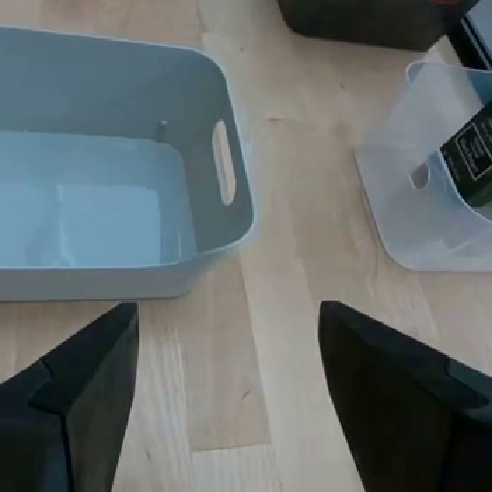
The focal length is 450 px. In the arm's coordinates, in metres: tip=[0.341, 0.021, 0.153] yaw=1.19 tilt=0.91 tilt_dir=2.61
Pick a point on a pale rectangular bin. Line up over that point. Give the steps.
Pale rectangular bin: at (35, 154)
Going straight down, the gripper lands at: (148, 426)
Offset right in the picture: about -0.086 m
Offset up in the picture: about 0.168 m
Picture right, in the arm's axes = (cos(yaw), sin(yaw)) = (cos(1.19), sin(1.19)) = (0.372, 0.928)
Picture up, in the arm's axes = (-sin(yaw), cos(yaw)) = (-0.928, 0.372)
Move = offset right * picture right + offset up * picture up = -0.086 * (0.372, 0.928) + 0.168 * (-0.928, 0.372) = (-0.188, -0.017) m
New position = tip + move = (0.341, 0.021) + (-0.188, -0.017) = (0.153, 0.004) m
Length of the move = sqrt((-0.188)^2 + (-0.017)^2) = 0.189 m
Already lined up (within 0.02 m)? 0.189 >= 0.02, so no
